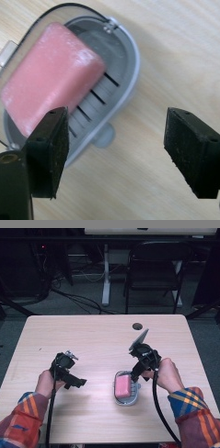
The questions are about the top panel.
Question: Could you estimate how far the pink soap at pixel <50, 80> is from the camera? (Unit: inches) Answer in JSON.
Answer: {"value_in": 5.3}

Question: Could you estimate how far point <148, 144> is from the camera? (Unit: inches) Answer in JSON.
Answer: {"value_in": 7.7}

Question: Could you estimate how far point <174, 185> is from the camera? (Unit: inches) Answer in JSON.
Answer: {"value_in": 7.9}

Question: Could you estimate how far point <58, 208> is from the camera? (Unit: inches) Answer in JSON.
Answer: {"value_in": 8.4}

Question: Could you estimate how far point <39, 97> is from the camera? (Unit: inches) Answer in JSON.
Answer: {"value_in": 5.4}

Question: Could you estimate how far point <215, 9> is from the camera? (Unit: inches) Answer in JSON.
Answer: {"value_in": 6.8}

